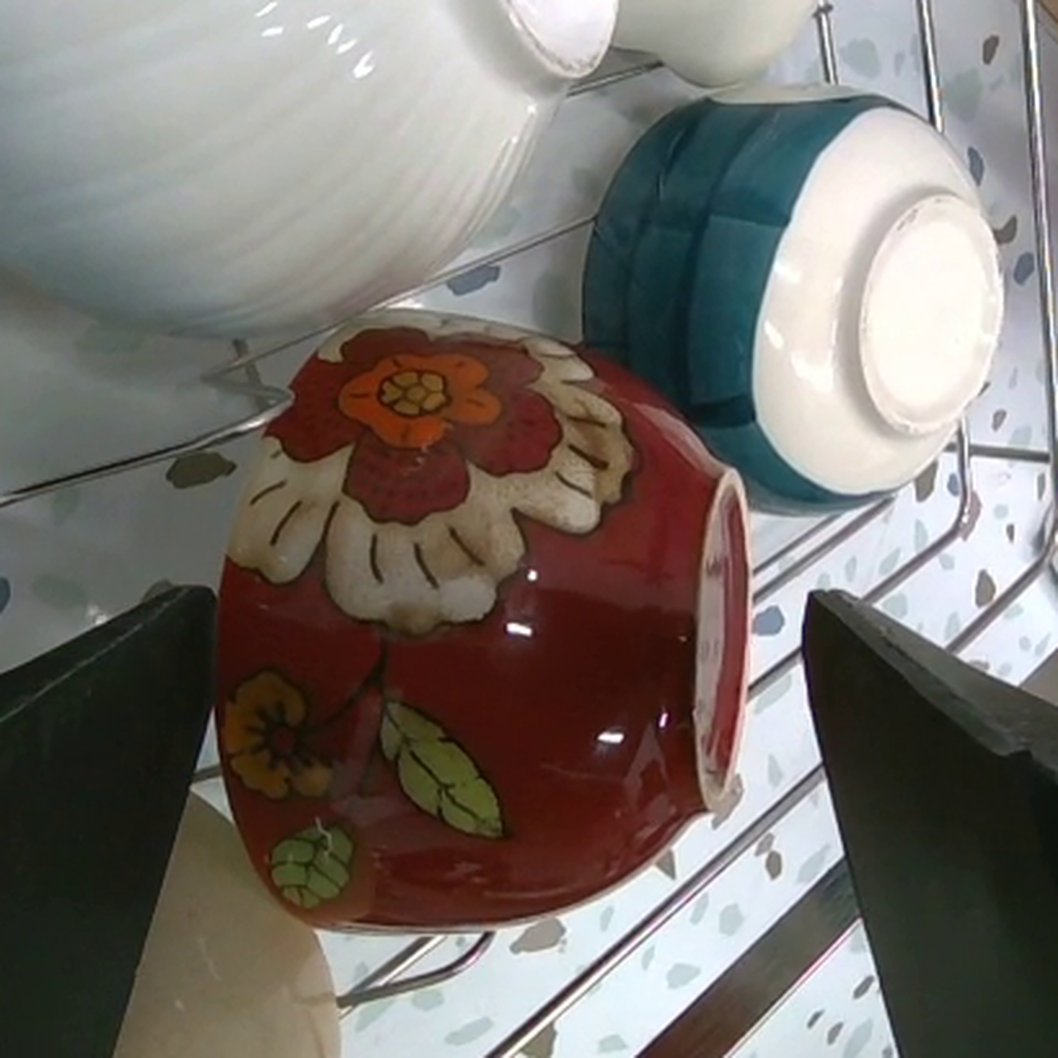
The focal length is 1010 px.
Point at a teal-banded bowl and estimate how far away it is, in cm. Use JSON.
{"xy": [792, 270], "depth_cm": 21.9}
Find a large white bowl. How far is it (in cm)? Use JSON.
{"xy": [223, 68], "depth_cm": 10.9}
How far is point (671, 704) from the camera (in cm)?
14.9
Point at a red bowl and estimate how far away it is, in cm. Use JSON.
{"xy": [487, 572], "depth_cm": 14.1}
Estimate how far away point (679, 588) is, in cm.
15.1
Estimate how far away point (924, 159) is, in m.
0.235
